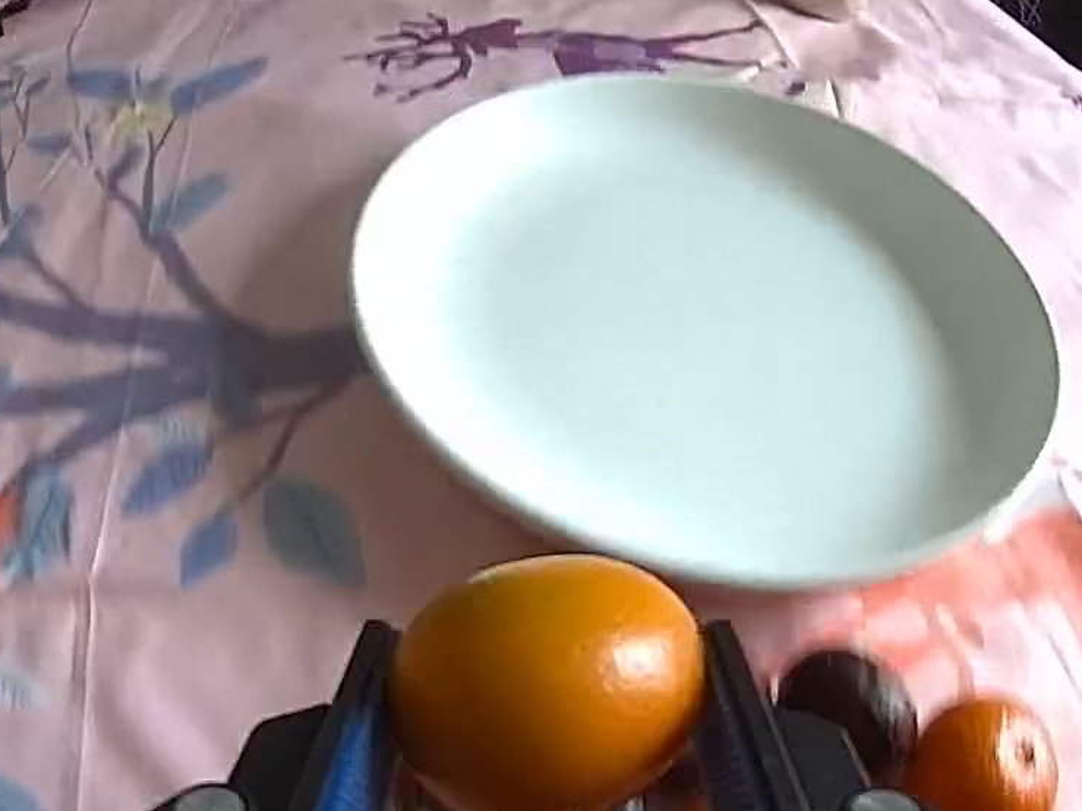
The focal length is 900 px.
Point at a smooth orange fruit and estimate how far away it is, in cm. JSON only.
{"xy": [546, 688], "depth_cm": 9.5}
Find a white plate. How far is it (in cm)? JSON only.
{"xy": [709, 333], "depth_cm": 32.2}
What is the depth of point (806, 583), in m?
0.224
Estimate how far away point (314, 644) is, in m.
0.241
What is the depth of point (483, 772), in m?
0.095
